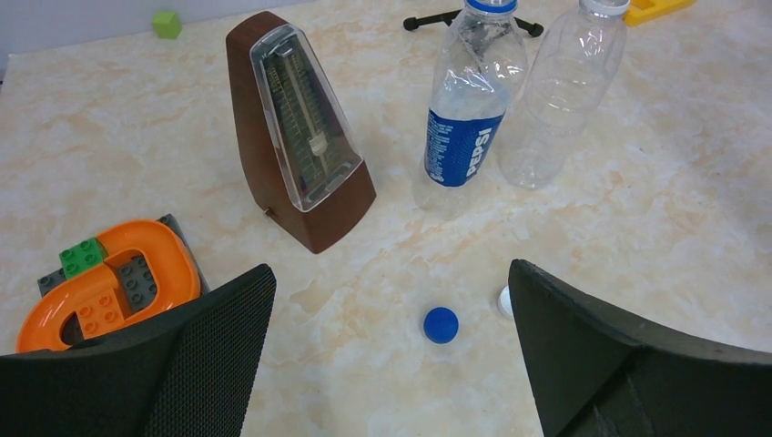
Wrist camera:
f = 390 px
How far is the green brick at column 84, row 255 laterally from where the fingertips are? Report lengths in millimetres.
left 279 millimetres
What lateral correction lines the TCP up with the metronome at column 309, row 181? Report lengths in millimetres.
left 68 millimetres
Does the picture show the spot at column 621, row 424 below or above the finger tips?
below
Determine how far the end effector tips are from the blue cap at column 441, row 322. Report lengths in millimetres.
210 millimetres
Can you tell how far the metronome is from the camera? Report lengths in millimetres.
323 millimetres
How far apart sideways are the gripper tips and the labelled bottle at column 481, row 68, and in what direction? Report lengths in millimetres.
right 58 millimetres
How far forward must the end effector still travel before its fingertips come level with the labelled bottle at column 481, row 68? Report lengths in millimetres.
159 millimetres
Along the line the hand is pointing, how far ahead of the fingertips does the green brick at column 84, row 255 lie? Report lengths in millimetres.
120 millimetres
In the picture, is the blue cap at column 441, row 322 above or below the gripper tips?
below
